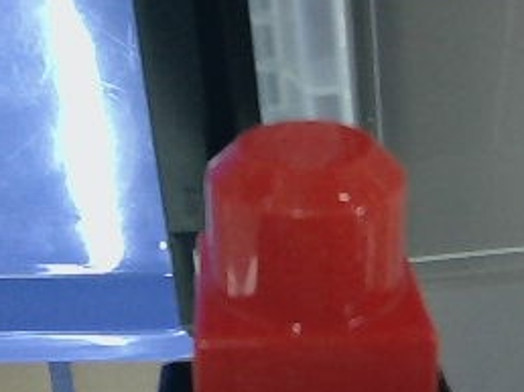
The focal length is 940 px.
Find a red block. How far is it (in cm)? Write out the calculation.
Location: (313, 330)
Edge pixels: (198, 343), (437, 343)
Apparent size = 437 - 198 = 239 px
True size: about 3.0 cm
Distance = focal length * true size / apparent size = 940 * 3.0 / 239 = 11.8 cm
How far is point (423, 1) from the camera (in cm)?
37.5
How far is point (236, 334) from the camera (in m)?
0.117
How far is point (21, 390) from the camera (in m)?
0.427
